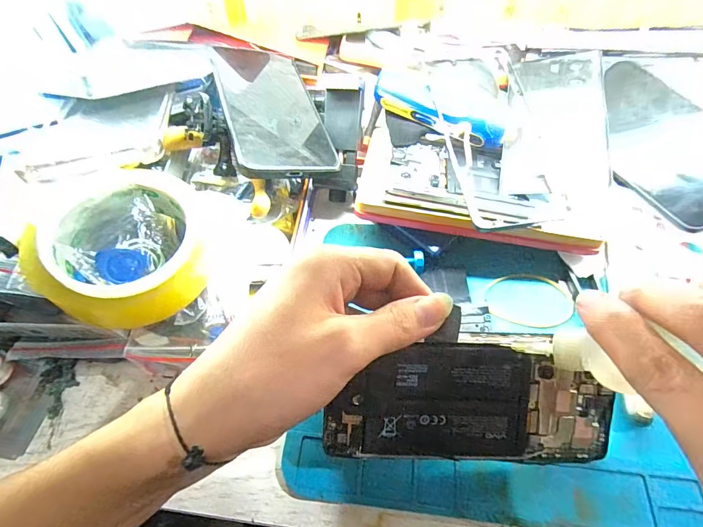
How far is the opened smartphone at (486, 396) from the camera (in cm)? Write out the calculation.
Opposite edges: (324, 409), (612, 416)
True size parallel to the image plane ≈ 15.5 cm
Size in the image = sqrt((612 - 324)^2 + (416 - 409)^2) = 288 px
Focal length ≈ 390 px
Distance = focal length * true size / size in the image = 390 * 15.5 / 288 = 21.0 cm
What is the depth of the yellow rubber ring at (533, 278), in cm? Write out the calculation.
Opposite edges: (483, 292), (574, 311)
True size parallel to the image plane ≈ 6.6 cm
Size in the image = sqrt((574 - 483)^2 + (311 - 292)^2) = 93 px
Distance = focal length * true size / size in the image = 390 * 6.6 / 93 = 27.7 cm
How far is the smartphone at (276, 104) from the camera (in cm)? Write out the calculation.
Opposite edges: (265, 52), (265, 177)
True size parallel to the image plane ≈ 10.2 cm
Size in the image = 177 - 52 = 125 px
Distance = focal length * true size / size in the image = 390 * 10.2 / 125 = 31.8 cm
